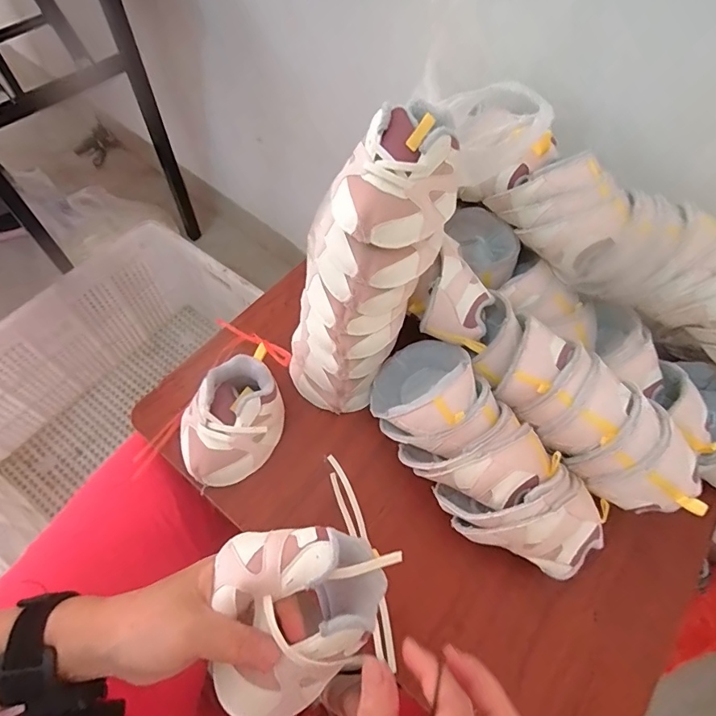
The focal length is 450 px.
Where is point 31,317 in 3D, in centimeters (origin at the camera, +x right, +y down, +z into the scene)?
(-61.5, -7.7, 84.6)

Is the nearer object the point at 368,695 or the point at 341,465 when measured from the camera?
the point at 368,695

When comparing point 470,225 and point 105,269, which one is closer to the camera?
point 470,225

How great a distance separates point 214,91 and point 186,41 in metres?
0.162

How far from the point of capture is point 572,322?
499 mm

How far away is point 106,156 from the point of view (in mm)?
1481

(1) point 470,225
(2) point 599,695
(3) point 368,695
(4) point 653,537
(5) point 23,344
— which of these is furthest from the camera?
(5) point 23,344

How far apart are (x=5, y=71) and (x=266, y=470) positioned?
2.955ft

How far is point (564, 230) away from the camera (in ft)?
1.586

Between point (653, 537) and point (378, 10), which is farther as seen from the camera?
point (378, 10)

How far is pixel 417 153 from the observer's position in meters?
0.364

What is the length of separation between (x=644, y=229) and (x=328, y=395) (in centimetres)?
36.3

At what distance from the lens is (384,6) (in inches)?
45.05

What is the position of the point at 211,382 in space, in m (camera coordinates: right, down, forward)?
(-0.154, 0.026, 0.473)

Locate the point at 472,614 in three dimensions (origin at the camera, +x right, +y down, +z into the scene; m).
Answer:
(0.110, 0.248, 0.436)

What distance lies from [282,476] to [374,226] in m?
0.283

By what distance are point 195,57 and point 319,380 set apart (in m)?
0.953

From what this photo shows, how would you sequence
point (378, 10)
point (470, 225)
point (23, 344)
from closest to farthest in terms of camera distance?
point (470, 225) < point (23, 344) < point (378, 10)

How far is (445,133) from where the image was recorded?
36.2cm

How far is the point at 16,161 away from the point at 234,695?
1788 mm

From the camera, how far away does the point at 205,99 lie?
1.152m

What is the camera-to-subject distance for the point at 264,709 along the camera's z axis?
0.276 m

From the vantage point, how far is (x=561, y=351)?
0.447 m
